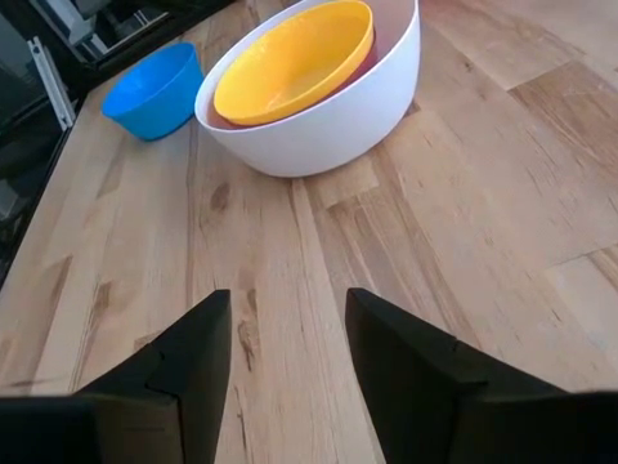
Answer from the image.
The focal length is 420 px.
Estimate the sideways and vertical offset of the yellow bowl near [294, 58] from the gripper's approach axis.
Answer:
2.5cm to the right and 7.0cm up
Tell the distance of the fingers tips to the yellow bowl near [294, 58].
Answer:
27.8cm
